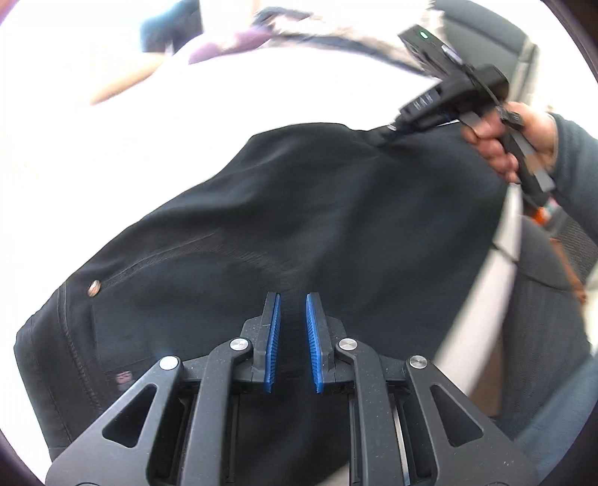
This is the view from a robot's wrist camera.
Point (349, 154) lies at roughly 18.4 cm from the camera.
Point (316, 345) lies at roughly 7.6 cm from the camera.
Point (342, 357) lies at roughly 7.0 cm from the camera.
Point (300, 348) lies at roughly 10.5 cm from the camera.
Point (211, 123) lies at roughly 33.1 cm from the camera.
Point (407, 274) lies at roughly 12.8 cm from the camera.
